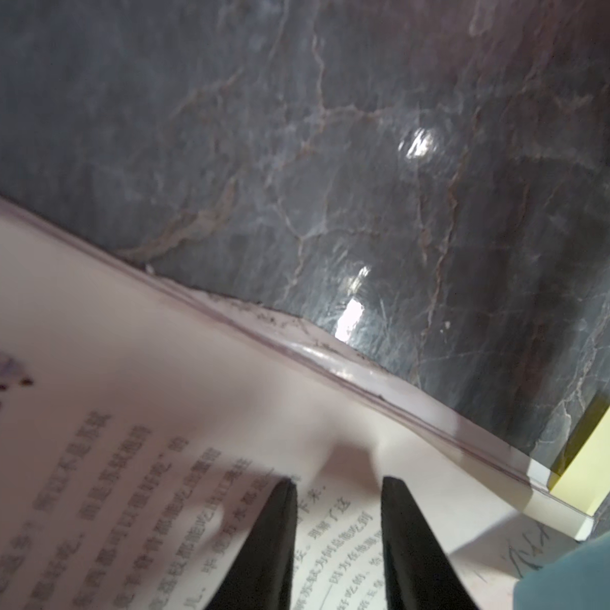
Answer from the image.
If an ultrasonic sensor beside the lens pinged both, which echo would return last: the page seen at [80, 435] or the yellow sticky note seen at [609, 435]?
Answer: the yellow sticky note
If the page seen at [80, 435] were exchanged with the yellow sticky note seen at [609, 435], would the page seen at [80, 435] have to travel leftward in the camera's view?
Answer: no
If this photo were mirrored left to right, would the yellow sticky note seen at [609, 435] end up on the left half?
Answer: yes
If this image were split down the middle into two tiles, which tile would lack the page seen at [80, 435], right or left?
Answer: right
